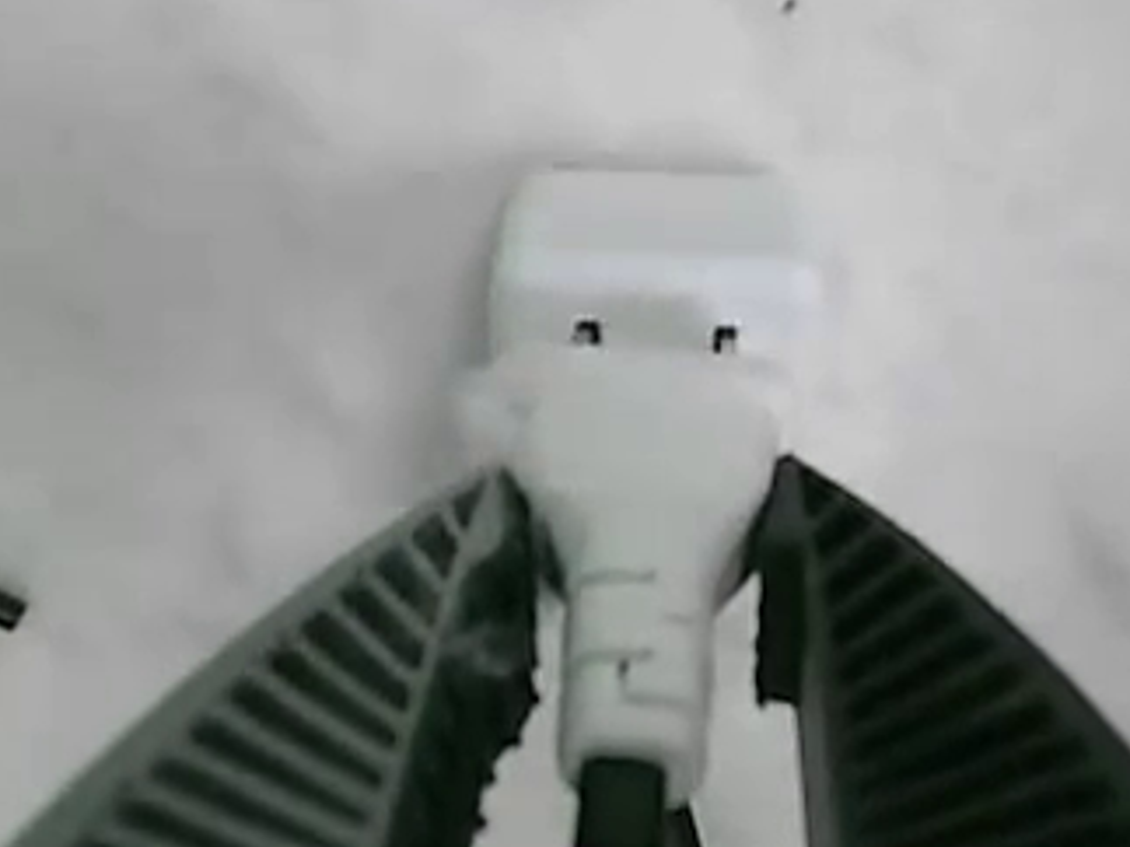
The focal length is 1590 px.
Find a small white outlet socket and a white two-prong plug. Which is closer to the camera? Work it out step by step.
Small white outlet socket: pixel (645, 236), depth ≈ 15.0 cm
White two-prong plug: pixel (631, 421), depth ≈ 12.9 cm
Depths: 12.9 < 15.0
Answer: white two-prong plug
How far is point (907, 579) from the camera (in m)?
0.11
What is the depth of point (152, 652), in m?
0.18
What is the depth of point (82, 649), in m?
0.18
